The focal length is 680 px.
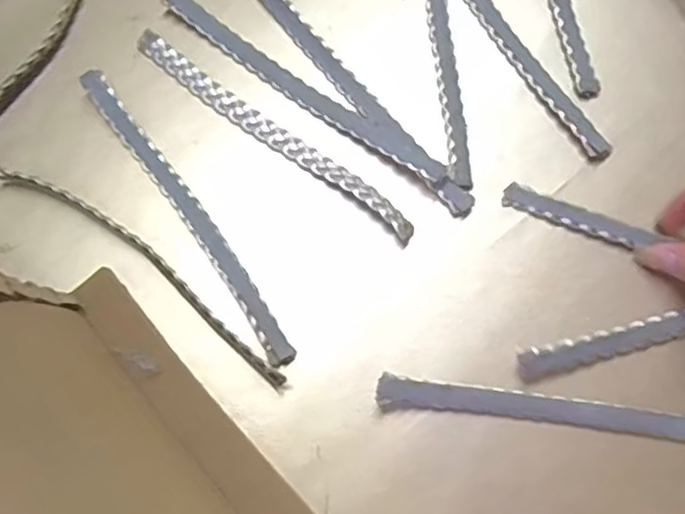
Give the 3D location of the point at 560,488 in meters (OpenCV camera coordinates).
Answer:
(0.101, 0.107, 0.315)

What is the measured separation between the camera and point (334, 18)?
0.391 m

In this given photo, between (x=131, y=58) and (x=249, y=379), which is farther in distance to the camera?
(x=131, y=58)

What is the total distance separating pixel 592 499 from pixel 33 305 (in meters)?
0.263

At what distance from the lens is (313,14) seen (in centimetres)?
39.0

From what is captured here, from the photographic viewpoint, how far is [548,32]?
386 millimetres

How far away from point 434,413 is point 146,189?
0.618 feet

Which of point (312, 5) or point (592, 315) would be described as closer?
point (592, 315)

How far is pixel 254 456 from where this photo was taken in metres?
0.320

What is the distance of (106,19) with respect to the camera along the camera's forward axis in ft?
1.289

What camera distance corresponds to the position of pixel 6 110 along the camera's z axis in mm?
383

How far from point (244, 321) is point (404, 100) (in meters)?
0.147

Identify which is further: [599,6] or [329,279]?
[599,6]

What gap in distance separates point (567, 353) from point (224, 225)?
18.3 cm

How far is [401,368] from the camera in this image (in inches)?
13.12

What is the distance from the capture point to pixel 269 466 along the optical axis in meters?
0.320

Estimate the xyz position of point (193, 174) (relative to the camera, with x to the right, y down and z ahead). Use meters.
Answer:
(-0.079, -0.044, 0.363)

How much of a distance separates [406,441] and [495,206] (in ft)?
0.425

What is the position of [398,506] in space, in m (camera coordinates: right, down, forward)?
(0.026, 0.115, 0.315)

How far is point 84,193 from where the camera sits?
0.362 m

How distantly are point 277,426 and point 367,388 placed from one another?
0.047m
